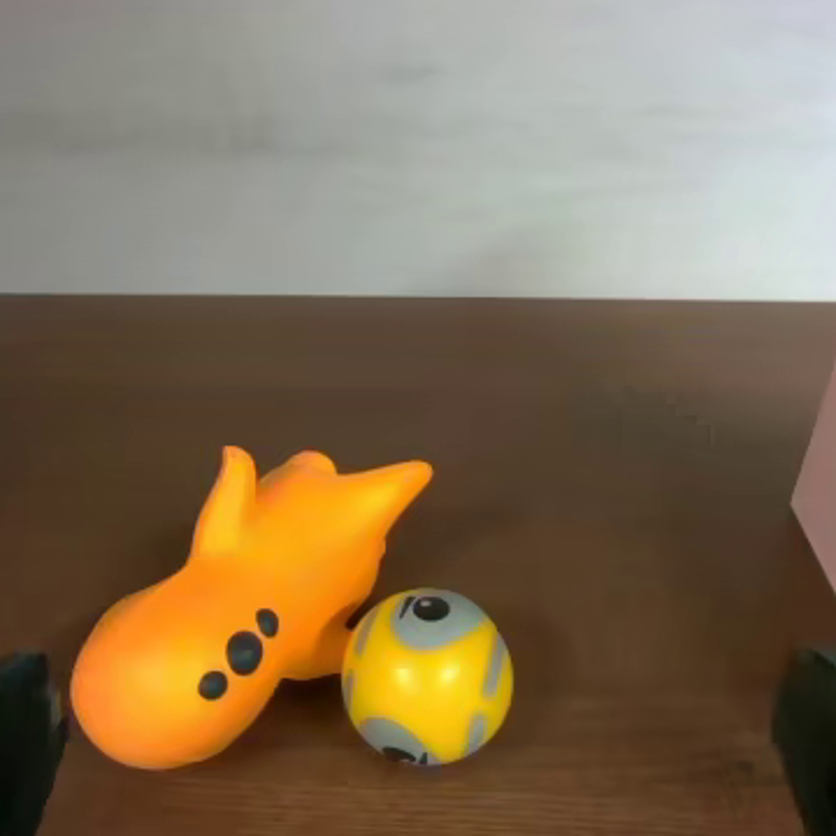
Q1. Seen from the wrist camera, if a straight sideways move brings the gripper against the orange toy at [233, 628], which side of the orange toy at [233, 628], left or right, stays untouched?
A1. left

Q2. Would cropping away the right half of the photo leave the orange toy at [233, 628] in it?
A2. yes

